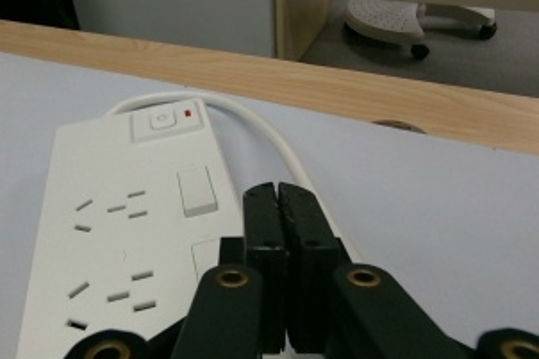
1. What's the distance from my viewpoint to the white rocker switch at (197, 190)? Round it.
0.17 m
